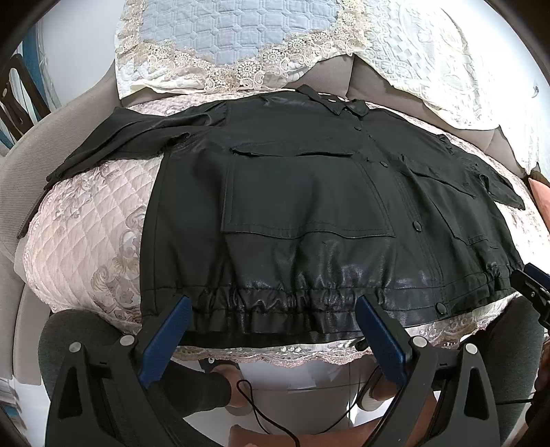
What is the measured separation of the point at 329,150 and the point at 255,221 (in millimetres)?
166

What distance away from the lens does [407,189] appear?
230 millimetres

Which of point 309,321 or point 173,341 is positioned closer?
point 173,341

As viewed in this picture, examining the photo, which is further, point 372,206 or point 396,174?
point 396,174

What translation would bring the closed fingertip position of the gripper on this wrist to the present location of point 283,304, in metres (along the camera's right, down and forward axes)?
(0.009, 0.013, 0.010)

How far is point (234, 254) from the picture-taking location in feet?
0.50

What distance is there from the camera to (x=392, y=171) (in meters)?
0.25

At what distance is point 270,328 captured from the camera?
13.6 centimetres

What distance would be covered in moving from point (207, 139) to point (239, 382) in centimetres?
49.5

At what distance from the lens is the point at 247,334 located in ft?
0.45

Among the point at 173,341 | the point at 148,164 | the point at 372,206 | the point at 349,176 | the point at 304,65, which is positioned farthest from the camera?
the point at 304,65

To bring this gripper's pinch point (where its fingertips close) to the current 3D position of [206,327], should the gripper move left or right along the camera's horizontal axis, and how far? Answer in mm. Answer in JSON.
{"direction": "left", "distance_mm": 45}

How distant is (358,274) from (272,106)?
35.1cm

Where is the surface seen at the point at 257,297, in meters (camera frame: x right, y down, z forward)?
(-0.009, 0.043, 0.141)

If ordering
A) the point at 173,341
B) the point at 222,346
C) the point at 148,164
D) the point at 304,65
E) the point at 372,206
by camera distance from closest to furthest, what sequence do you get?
the point at 173,341
the point at 222,346
the point at 372,206
the point at 148,164
the point at 304,65

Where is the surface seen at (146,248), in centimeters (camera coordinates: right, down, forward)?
(-10.9, 1.2, 16.1)

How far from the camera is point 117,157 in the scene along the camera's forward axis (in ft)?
0.82

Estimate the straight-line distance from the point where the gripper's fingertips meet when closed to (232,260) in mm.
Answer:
38

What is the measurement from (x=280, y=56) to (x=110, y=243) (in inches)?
21.22

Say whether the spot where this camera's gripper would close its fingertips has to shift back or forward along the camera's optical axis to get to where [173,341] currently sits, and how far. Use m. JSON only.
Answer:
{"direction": "back", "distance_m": 0.048}

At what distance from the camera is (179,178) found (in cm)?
20.9

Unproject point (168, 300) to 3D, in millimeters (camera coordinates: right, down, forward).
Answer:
(-77, 49, 140)

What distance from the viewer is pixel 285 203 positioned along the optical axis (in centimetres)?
17.6

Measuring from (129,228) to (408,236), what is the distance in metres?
0.28

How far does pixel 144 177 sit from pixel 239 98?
250 mm

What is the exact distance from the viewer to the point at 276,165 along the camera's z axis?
0.21 meters

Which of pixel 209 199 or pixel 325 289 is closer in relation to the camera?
pixel 325 289
